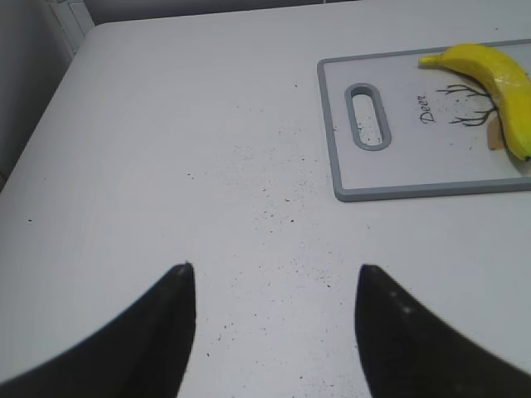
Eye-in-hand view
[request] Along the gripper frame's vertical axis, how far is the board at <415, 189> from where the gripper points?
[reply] down: 2.7 inches
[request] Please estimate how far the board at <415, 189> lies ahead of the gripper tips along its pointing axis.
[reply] 10.6 inches
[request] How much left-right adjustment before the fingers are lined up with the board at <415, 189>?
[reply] right: 5.4 inches
